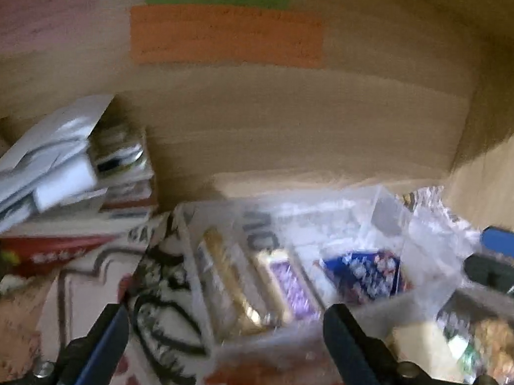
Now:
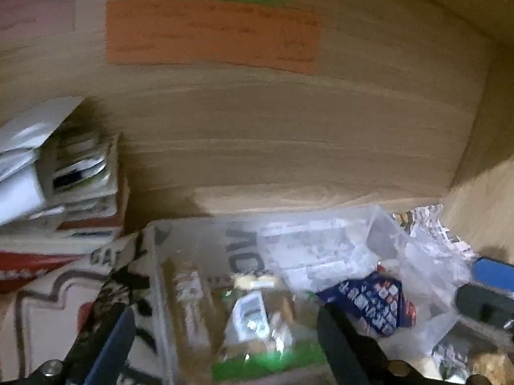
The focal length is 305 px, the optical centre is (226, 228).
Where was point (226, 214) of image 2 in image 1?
[243, 197]
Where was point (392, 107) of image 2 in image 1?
[391, 96]
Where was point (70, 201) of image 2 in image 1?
[111, 185]
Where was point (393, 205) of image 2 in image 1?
[396, 186]
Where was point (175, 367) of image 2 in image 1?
[212, 324]
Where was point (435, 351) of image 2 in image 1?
[438, 317]
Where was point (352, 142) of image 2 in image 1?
[356, 129]
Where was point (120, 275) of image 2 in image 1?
[153, 252]
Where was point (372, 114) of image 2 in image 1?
[373, 103]
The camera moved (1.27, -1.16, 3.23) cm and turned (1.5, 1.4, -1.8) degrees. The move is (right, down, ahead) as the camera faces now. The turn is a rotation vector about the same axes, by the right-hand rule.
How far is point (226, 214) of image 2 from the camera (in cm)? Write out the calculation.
Same point in image 1: (243, 197)
Lens distortion: small
With the camera's turn undone = (243, 197) rotated by (-1.5, -1.4, 1.8) degrees = (236, 206)
Parallax in x = 236 - 226 = 10 px
Pixels from centre = 236 - 226 = 10 px
Depth = (focal length * move right - pixels from centre * move ahead) / parallax = (305 * 1.27 - 10 * 3.23) / 10 = (387.35 - 32.3) / 10 = 355.05 / 10 = 35.5 cm
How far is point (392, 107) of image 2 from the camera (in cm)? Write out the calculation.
Same point in image 1: (391, 96)
Lens distortion: too large to triangulate
Depth: about 31.4 cm
